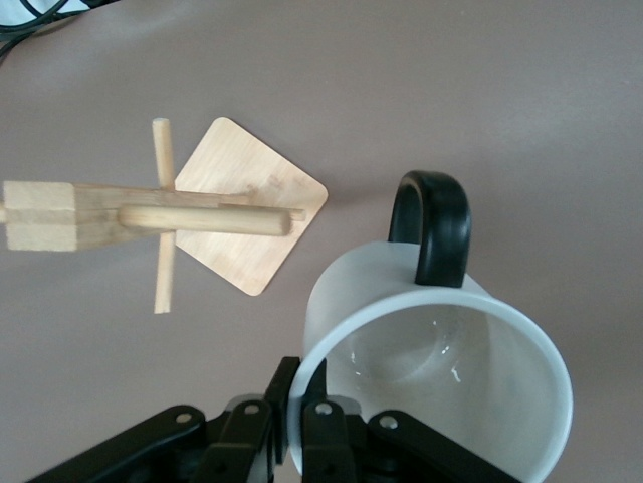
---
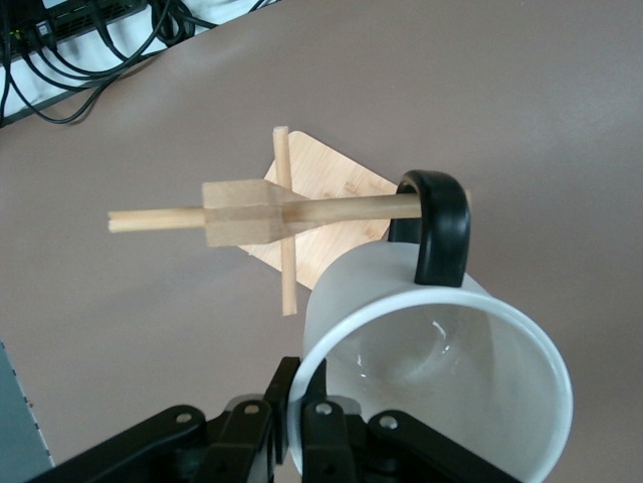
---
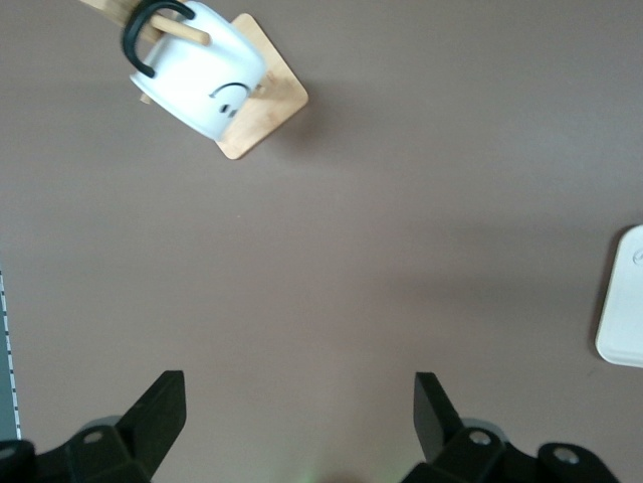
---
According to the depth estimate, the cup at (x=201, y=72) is thirteen inches from the camera.
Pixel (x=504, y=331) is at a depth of twenty-five inches.
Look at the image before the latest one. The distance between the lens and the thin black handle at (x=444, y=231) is five inches.
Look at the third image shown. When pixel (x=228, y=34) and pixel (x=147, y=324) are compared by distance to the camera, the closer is pixel (x=228, y=34).
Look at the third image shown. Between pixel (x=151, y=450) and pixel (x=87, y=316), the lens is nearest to pixel (x=151, y=450).
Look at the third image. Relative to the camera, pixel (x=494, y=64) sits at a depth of twenty-two inches.
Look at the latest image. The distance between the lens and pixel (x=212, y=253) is twenty-six inches.
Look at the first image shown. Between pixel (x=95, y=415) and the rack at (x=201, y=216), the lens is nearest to the rack at (x=201, y=216).
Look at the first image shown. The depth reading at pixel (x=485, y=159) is nineteen inches.
